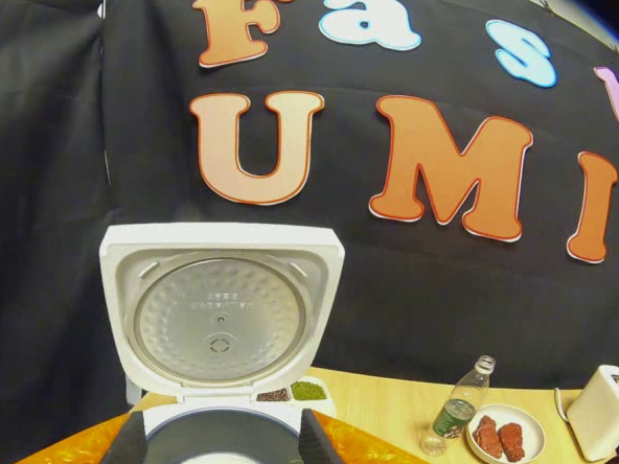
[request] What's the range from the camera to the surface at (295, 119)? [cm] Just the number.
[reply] 72.4
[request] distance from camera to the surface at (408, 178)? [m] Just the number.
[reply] 0.692
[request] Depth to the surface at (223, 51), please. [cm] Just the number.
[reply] 73.1
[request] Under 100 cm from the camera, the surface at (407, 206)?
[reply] yep
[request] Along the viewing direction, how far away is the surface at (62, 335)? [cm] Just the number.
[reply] 65.4
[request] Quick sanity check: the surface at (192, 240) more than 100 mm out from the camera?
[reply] yep
